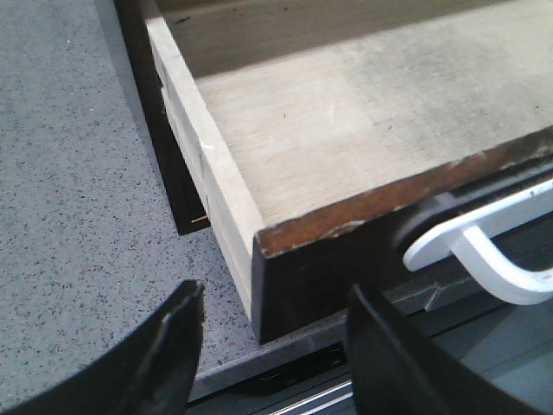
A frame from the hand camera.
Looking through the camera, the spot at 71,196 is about 35.9 centimetres away.
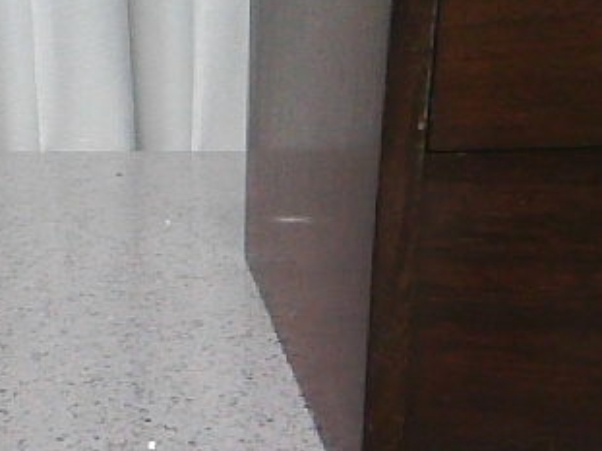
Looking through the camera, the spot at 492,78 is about 25.7 centimetres away.
